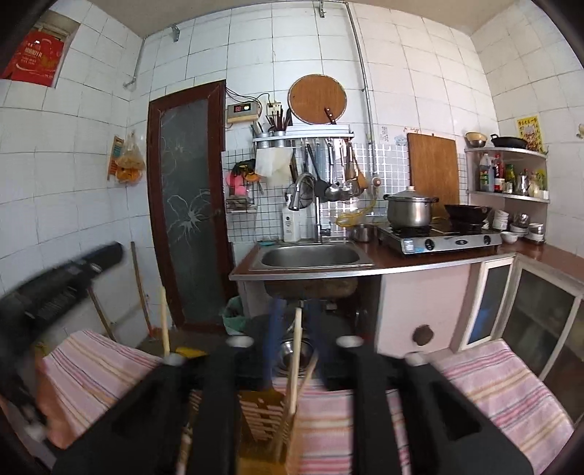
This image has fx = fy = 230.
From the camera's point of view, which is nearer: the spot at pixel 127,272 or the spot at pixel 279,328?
The spot at pixel 279,328
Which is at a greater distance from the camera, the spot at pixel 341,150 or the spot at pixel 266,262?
The spot at pixel 341,150
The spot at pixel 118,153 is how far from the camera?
122.1 cm
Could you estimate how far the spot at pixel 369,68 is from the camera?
115.0 cm
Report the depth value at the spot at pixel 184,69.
118.0 cm
